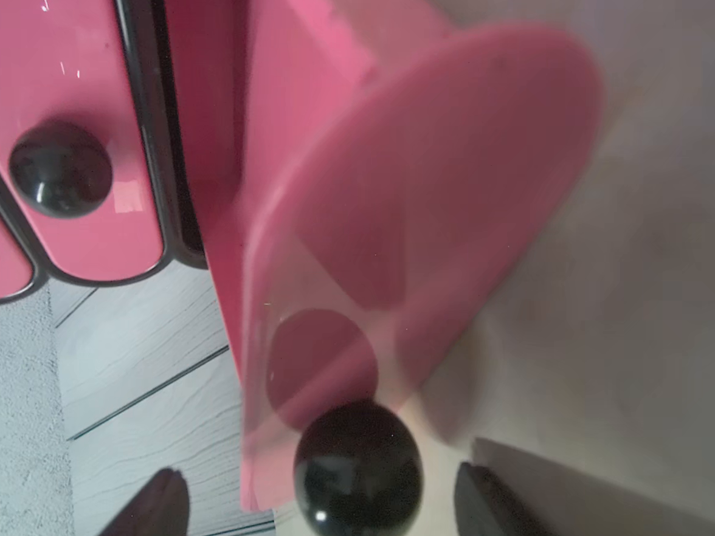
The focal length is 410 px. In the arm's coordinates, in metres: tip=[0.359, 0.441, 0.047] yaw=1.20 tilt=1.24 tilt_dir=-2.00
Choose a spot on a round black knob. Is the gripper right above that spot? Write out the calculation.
Round black knob: at (359, 479)
Where the gripper would land: (444, 436)
Gap right in the image ≈ 0.013 m, after correcting for the viewing angle (in raw pixels, the point is left of the landing spot)
Gap up in the image ≈ 0.011 m, after correcting for the viewing angle (in raw pixels, the point is below the landing spot)
Image right, in the arm's axes = (cos(yaw), sin(yaw)) = (cos(1.20), sin(1.20)) = (0.362, 0.932)
Image up, in the arm's axes = (-sin(yaw), cos(yaw)) = (-0.932, 0.362)
Move = gap right × image right + gap up × image up = 0.013 × (0.362, 0.932) + 0.011 × (-0.932, 0.362) = (-0.006, 0.016) m
Target = tip + move = (0.359, 0.441) + (-0.006, 0.016) = (0.353, 0.457) m
Length of the move = √((-0.006)² + 0.016²) = 0.017 m
Lined up (within 0.02 m)? 0.017 < 0.02, so yes
